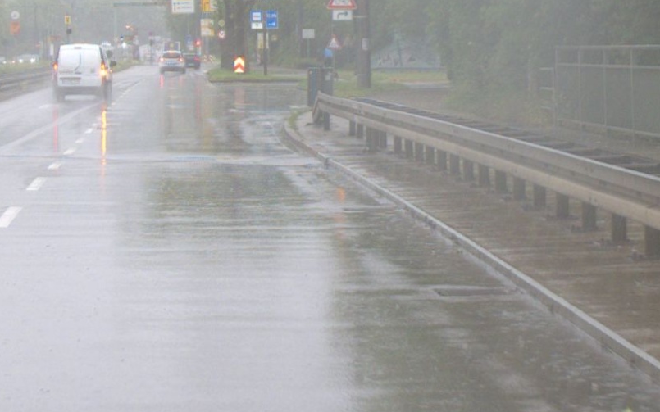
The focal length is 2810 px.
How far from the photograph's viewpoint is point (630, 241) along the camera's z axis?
19.4 meters

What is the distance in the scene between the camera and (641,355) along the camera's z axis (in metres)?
13.8

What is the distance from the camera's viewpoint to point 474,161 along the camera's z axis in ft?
99.3

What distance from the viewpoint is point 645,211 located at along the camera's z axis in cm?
1709

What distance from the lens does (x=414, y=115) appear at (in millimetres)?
33796

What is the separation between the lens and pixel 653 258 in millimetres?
18361

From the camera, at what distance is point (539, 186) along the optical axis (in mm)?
24752

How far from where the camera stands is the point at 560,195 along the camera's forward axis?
76.9 feet

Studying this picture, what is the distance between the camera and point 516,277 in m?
19.1
